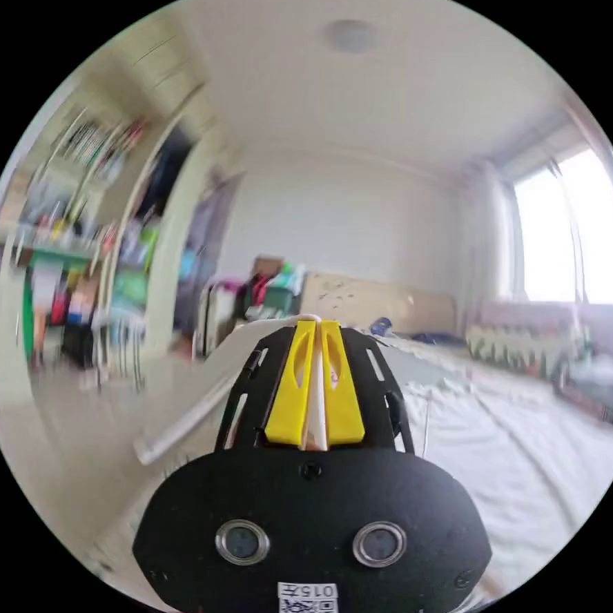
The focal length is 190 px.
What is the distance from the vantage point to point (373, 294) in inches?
131.21

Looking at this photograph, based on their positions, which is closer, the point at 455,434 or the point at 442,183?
the point at 455,434

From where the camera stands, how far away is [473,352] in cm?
173.5

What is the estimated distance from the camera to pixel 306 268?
11.158 ft

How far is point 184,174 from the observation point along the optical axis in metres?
2.32

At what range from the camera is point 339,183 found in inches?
127.44

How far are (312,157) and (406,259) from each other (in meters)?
2.72

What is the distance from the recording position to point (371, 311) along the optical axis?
10.818ft

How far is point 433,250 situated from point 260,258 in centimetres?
328.4

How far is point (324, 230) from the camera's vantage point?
10.922 feet

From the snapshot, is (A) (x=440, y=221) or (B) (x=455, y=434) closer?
(B) (x=455, y=434)

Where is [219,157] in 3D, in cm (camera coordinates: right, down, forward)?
(-166.7, -281.9, 283.9)

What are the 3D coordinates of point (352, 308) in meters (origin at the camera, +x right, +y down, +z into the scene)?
(0.797, 0.028, 3.314)

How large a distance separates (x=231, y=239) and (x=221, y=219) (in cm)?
44.2

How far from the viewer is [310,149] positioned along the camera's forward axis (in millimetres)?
3204

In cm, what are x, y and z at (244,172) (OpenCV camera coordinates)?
(-129.0, -271.4, 332.8)

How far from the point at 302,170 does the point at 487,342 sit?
406.3cm

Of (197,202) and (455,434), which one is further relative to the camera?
(197,202)

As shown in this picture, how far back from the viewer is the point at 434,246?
3189 mm

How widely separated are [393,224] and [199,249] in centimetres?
362.9

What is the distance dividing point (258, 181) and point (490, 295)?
455.7cm
